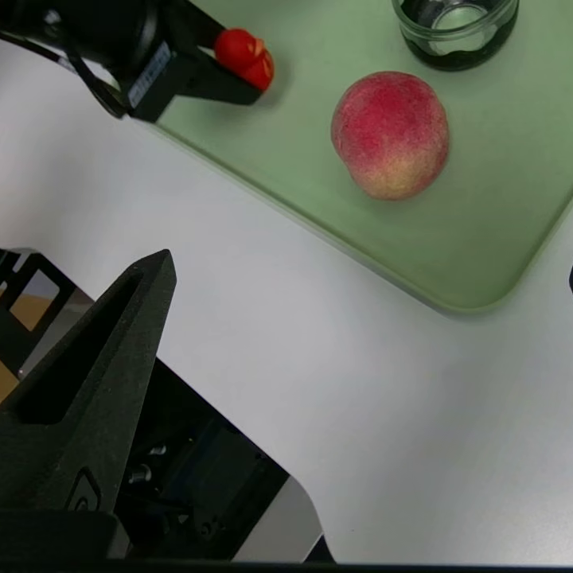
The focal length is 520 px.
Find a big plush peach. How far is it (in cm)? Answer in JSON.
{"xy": [387, 130], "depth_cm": 28.7}
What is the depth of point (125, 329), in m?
0.094
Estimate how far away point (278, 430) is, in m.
0.343
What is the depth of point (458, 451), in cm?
30.4
